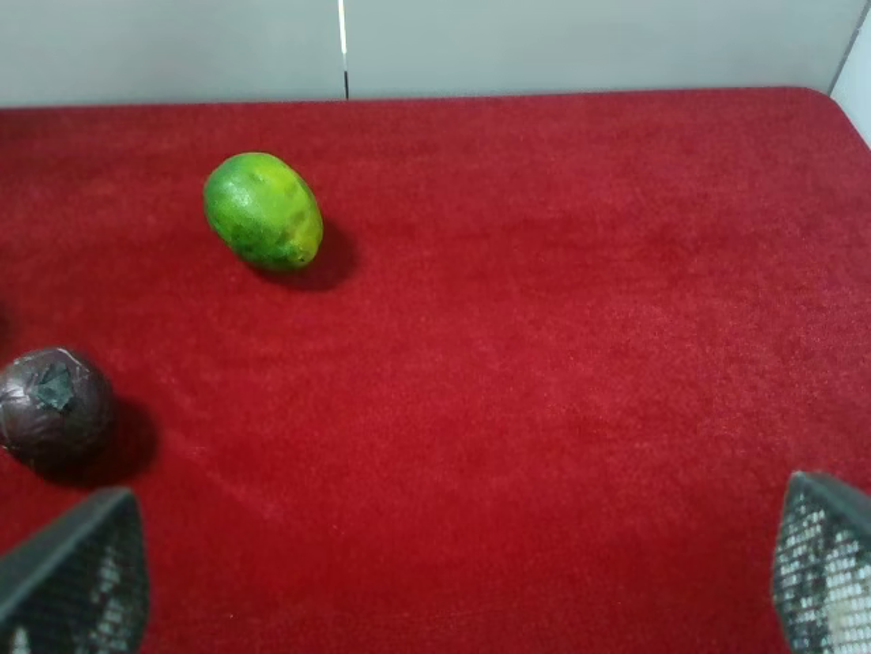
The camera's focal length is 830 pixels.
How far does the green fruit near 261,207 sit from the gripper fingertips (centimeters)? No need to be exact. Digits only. 40
